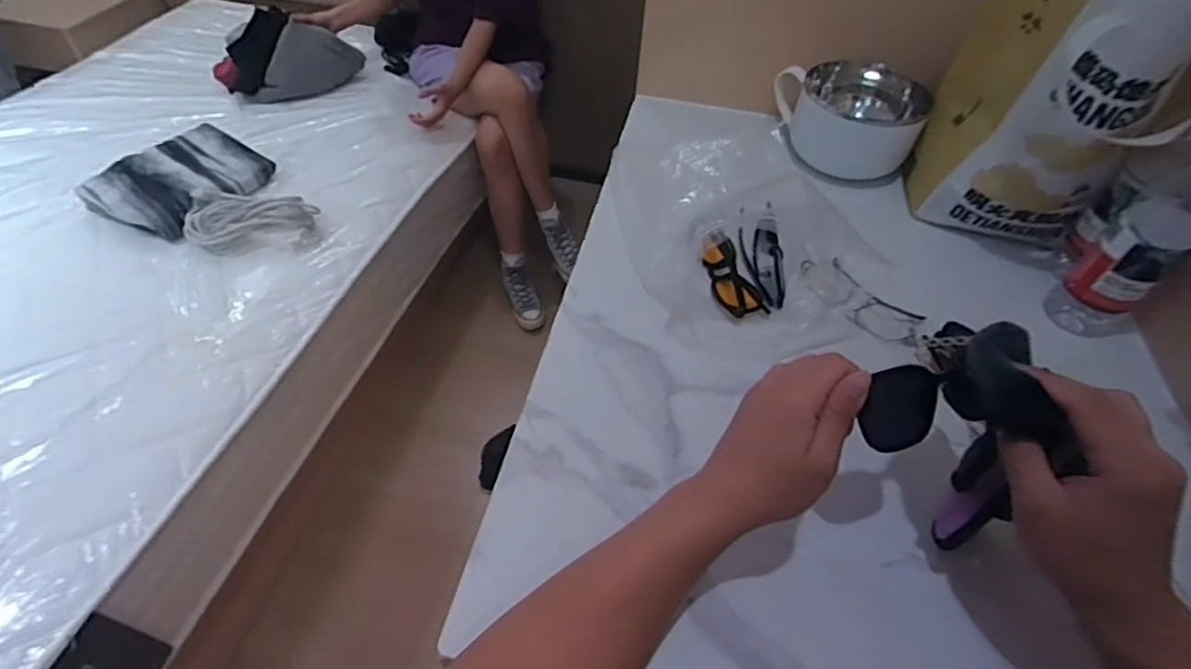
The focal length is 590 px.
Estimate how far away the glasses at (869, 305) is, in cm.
61.7
